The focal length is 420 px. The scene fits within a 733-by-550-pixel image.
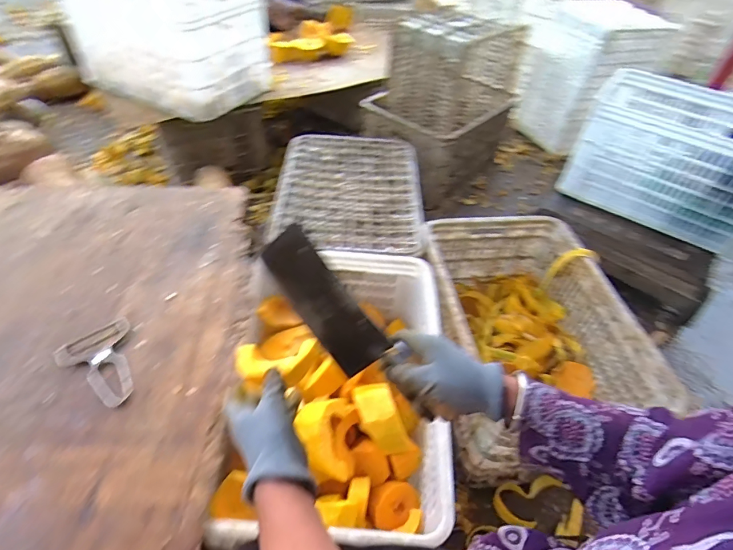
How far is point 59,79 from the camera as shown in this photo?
168.1 centimetres

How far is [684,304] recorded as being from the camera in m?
1.164

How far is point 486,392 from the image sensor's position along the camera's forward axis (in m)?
0.413

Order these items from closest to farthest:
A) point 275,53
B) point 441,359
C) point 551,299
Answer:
point 441,359 < point 551,299 < point 275,53

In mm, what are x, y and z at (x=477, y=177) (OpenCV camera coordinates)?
(422, -373, 1595)

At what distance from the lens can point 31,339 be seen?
658mm

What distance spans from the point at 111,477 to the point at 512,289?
97.0cm

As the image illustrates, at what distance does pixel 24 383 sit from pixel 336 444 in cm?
46.6

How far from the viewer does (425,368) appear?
1.377 ft

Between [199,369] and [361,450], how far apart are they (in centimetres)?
29.0

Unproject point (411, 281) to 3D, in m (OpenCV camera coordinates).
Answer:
(0.097, 0.014, 0.906)

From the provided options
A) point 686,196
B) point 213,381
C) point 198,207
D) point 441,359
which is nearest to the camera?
point 441,359

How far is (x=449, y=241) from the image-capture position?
1.037 m

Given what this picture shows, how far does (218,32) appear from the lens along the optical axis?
1.446 m

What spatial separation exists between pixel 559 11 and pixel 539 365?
1393mm

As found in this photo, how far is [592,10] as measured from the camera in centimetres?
145.1

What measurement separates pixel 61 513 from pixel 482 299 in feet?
2.951

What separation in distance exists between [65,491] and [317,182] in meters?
0.809

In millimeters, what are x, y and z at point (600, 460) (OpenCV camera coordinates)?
(222, 176, 397)

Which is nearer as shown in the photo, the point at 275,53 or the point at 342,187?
the point at 342,187

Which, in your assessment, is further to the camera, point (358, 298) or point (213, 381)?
point (358, 298)

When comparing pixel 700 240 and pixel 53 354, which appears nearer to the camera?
pixel 53 354

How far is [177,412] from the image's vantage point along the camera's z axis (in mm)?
589
